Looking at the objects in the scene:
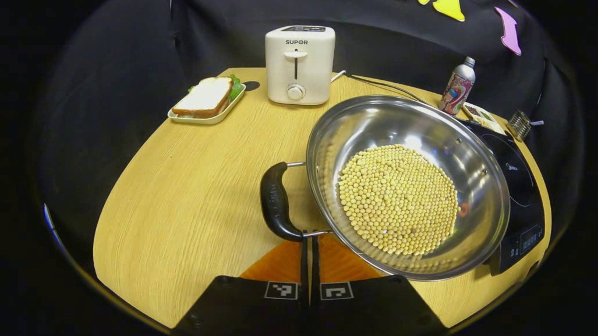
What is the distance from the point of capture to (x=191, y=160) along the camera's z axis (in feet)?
0.80

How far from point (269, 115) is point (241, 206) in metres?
0.19

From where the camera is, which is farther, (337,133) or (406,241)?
(337,133)

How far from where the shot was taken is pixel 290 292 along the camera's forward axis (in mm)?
67

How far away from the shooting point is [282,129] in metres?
0.29

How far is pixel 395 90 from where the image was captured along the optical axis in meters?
0.40

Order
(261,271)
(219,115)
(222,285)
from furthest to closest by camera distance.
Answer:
(219,115)
(261,271)
(222,285)

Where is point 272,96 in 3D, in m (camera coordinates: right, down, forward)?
(-0.050, -0.145, 0.311)

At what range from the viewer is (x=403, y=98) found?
0.24 meters

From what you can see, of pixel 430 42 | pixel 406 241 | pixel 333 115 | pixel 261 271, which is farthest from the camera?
pixel 430 42

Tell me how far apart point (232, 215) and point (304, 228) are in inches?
3.22

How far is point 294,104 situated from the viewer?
13.07 inches

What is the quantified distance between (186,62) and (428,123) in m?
0.77

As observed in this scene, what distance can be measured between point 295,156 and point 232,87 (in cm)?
21.8

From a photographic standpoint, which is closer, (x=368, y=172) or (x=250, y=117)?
(x=368, y=172)

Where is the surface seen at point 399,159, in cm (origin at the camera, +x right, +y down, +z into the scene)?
(14.3, -1.1, 23.8)

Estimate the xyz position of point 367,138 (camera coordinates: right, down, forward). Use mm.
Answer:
(97, -47, 251)

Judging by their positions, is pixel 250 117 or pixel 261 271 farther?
pixel 250 117

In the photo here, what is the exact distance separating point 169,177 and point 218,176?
0.08 meters

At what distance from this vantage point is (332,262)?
0.10 metres

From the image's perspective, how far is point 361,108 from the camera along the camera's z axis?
23.7 centimetres

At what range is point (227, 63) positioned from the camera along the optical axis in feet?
1.67

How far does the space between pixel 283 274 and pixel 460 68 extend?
0.52 metres
